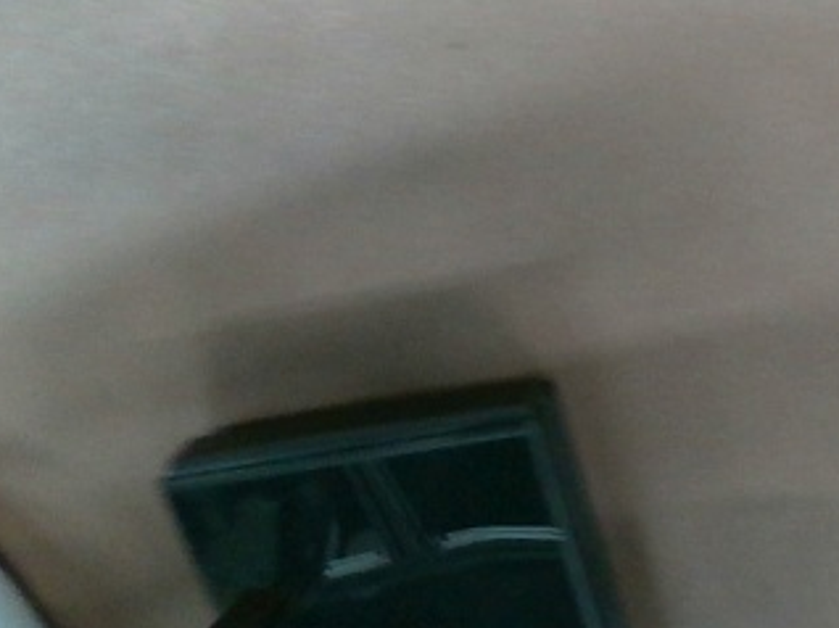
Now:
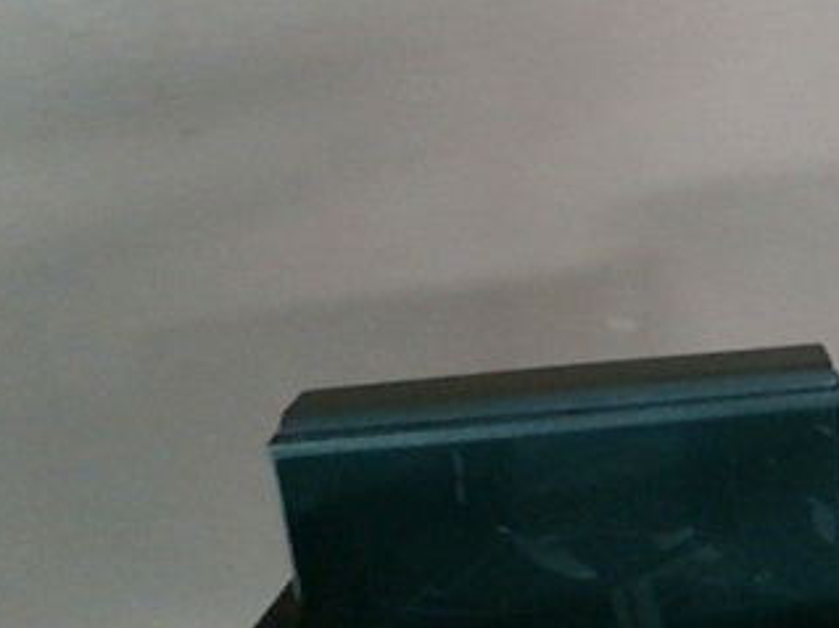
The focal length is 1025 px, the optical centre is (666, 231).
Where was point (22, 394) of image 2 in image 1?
[251, 361]
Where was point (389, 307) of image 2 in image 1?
[665, 262]
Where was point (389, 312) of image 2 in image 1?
[665, 268]
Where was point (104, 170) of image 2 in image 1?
[340, 93]
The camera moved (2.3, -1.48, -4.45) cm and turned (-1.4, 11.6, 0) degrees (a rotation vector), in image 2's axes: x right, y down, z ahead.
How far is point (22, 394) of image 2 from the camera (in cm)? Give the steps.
Match in image 1: (251, 361)
Lens distortion: small
Corrected for the turn = (251, 361) rotated by (1.4, -11.6, 0) degrees = (-14, 349)
Shift in y = 349 - 394 = -45 px
Pixels from centre = 349 - 231 = 118 px
Depth = (focal length * move down - pixels from centre * move ahead) / shift = (1025 * (-1.48) - 118 * (-4.45)) / (-45) = (-1517 - (-525.1)) / (-45) = -991.9 / (-45) = 22.0 cm
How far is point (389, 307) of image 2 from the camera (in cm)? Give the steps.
Match in image 1: (665, 262)
Lens distortion: small
Corrected for the turn = (665, 262) rotated by (1.4, -11.6, 0) degrees = (455, 237)
Shift in y = 237 - 307 = -70 px
Pixels from centre = 237 - 231 = 6 px
Depth = (focal length * move down - pixels from centre * move ahead) / shift = (1025 * (-1.48) - 6 * (-4.45)) / (-70) = (-1517 - (-26.7)) / (-70) = -1490.3 / (-70) = 21.3 cm
